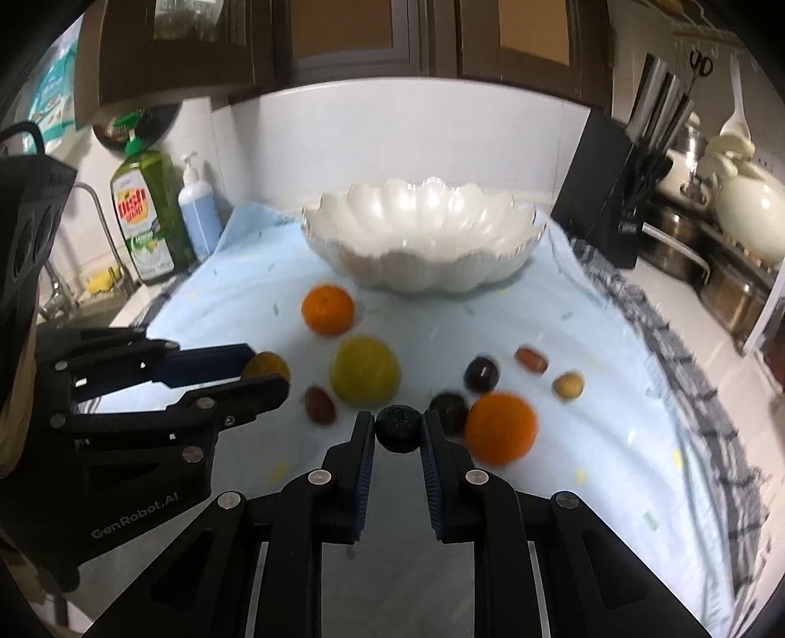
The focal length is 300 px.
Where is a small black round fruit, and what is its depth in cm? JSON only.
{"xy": [481, 377], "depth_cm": 20.3}
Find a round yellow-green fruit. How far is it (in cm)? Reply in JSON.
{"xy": [363, 371], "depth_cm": 18.7}
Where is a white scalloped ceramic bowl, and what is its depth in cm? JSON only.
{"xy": [399, 235], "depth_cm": 41.2}
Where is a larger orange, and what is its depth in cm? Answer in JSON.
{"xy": [500, 424], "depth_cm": 15.8}
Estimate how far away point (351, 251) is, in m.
0.247
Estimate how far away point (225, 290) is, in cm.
33.1
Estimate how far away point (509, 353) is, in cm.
23.7
